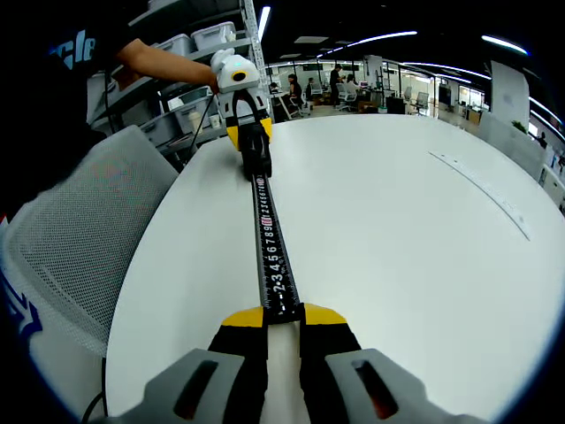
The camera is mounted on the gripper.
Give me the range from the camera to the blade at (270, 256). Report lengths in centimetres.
15.5 cm
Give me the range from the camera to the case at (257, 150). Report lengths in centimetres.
27.3 cm
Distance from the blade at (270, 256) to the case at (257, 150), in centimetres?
17.9 cm
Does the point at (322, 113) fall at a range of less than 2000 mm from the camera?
nope
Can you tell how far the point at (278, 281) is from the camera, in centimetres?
13.4 cm
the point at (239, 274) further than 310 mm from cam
nope
